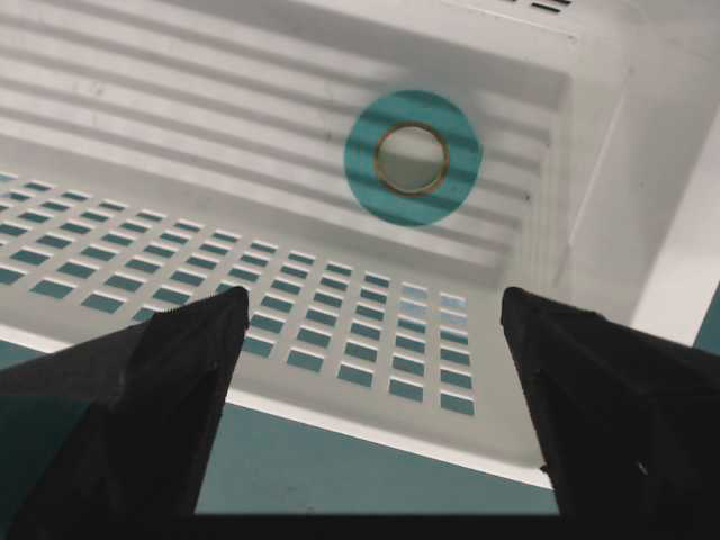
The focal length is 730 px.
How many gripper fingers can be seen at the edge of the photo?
Two
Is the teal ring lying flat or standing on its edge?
It is lying flat.
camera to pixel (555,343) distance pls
12.7 centimeters.
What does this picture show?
A teal ring-shaped object, which looks like a roll of tape, sits in a white plastic basket with slotted sides, with two dark gripper fingers in the foreground.
